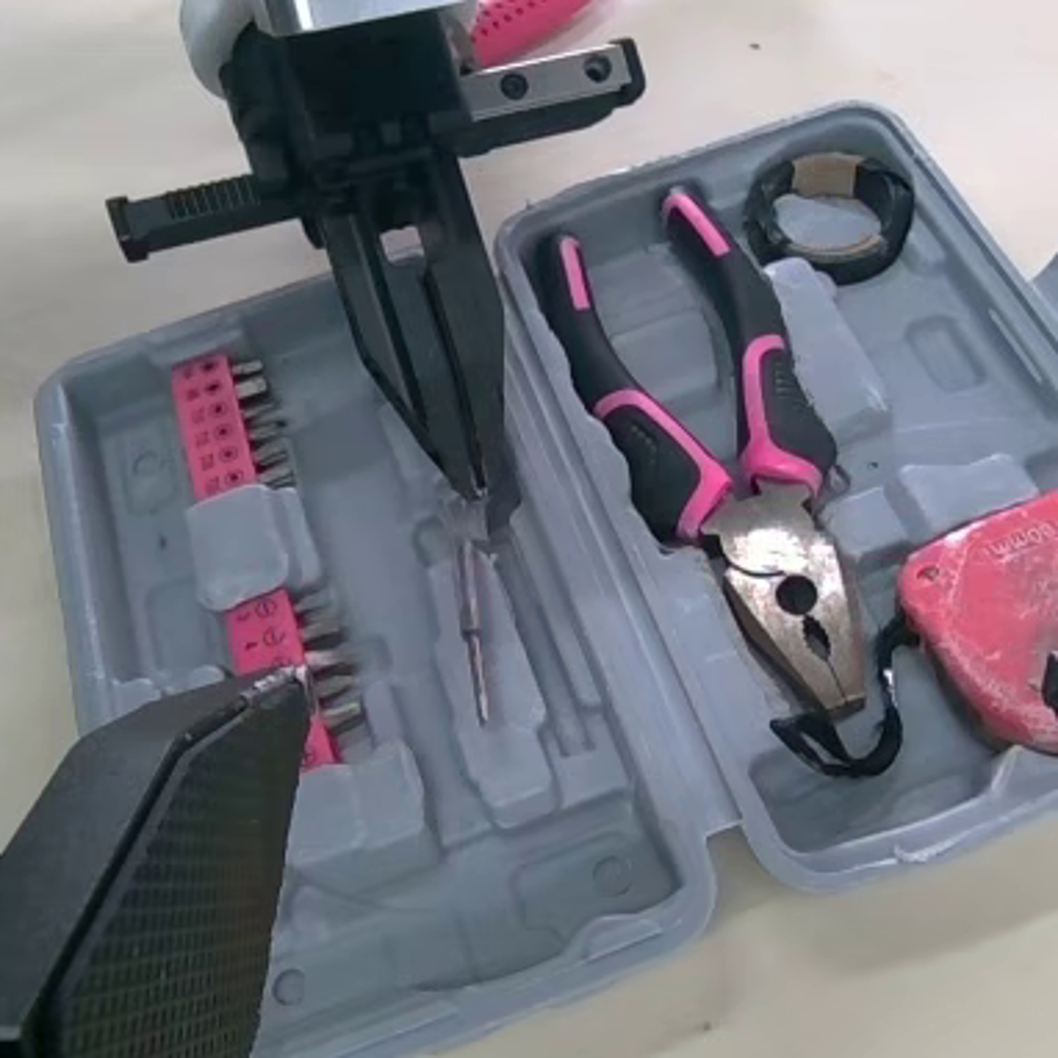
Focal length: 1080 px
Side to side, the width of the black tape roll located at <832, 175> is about 43 millimeters.
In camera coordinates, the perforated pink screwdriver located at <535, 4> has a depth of 345 millimeters.
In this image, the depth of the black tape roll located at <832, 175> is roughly 298 millimeters.
